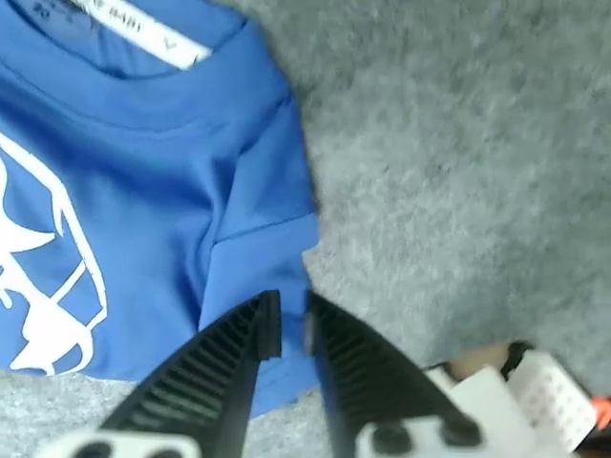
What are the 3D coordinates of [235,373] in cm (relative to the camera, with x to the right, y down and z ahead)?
(-1.5, 3.2, 9.6)

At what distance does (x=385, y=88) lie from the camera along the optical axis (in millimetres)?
172

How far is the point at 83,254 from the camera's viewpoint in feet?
0.544

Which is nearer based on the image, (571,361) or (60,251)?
(60,251)

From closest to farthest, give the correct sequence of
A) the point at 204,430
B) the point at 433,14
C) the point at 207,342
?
the point at 204,430 < the point at 207,342 < the point at 433,14

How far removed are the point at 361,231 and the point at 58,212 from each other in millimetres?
123

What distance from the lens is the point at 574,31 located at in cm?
16.6

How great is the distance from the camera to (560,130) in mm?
183

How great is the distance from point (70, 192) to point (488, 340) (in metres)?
0.206

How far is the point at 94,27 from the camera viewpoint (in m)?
0.157

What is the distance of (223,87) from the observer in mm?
163

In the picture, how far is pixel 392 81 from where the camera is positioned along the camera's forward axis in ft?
0.562

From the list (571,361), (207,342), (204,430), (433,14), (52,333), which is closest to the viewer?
(204,430)

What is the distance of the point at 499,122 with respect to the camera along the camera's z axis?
0.593 feet

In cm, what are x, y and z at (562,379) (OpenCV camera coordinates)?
(13.6, 7.8, 22.6)

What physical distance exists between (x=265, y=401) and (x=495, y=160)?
16.2 cm

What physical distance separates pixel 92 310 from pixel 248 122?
0.336 ft

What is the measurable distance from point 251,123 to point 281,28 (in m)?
0.037

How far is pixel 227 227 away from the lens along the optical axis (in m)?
0.164

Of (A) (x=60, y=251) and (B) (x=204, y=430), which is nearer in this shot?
(B) (x=204, y=430)

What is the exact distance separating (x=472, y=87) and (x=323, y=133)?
0.205 feet

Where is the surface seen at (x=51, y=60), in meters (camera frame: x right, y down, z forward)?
(-0.094, -0.063, 0.161)

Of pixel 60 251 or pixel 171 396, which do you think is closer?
pixel 171 396
